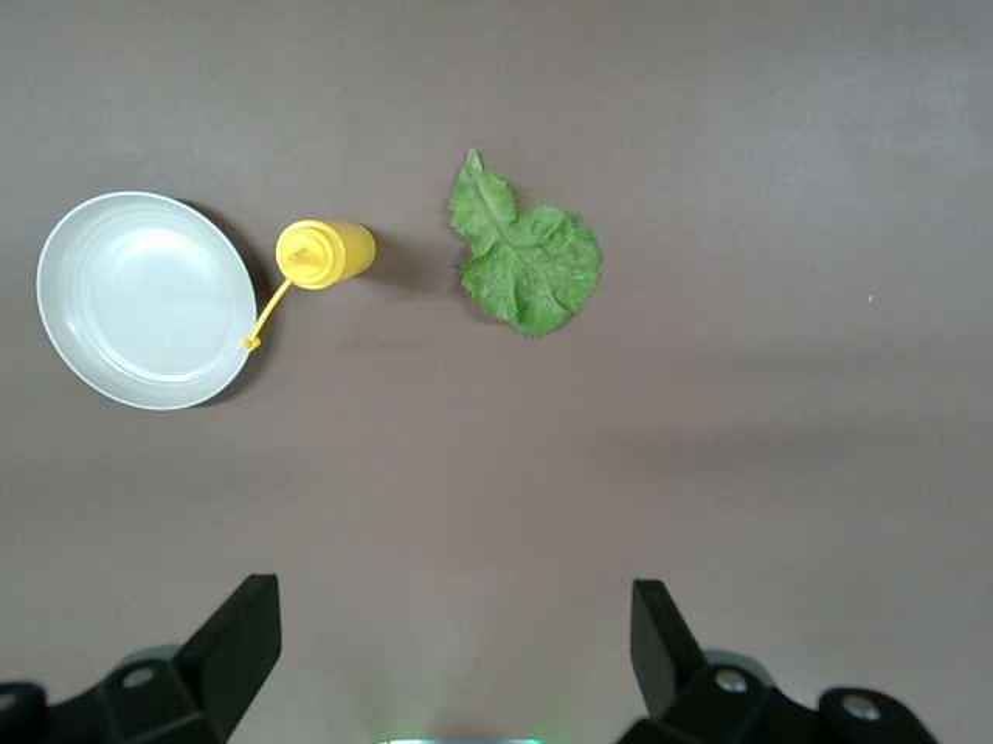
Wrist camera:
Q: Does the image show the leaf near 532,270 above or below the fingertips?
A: In the image, the leaf near 532,270 is above the fingertips.
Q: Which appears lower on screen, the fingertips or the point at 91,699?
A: In the picture, the point at 91,699 appears lower than the fingertips.
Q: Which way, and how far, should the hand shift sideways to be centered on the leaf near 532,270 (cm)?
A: About 4.4cm right, I think.
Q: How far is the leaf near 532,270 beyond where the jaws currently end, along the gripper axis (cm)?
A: Roughly 39.3cm.
